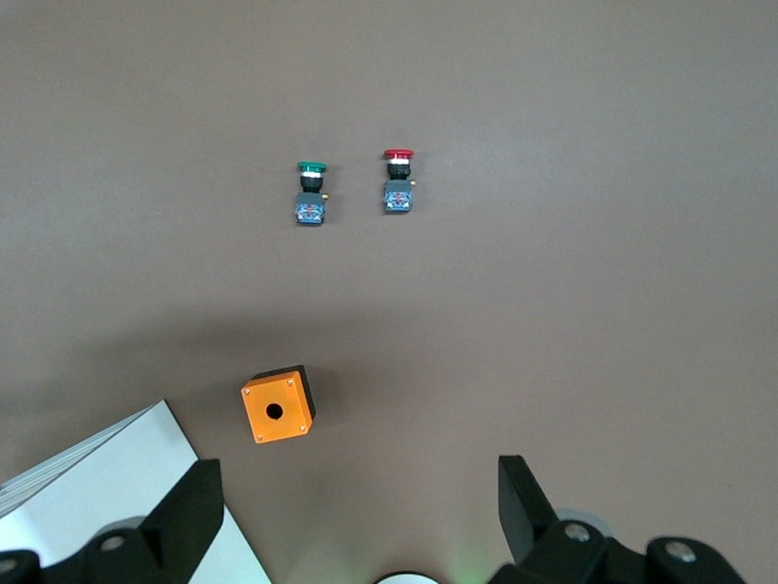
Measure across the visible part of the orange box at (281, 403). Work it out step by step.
True span ≈ 8.5 cm
Endpoints: (247, 412), (311, 396)
Apparent span = √((311 - 247)² + (412 - 396)²) = 66 px
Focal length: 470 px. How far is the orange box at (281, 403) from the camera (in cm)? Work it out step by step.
Depth = focal length × true span / apparent span = 470 × 8.5 / 66 = 60.5 cm
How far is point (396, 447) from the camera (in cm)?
68.3
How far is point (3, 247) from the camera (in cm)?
65.4
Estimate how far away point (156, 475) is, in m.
0.585
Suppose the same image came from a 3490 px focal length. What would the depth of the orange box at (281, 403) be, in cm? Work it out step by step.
Depth = focal length × true span / apparent span = 3490 × 8.5 / 66 = 449.5 cm
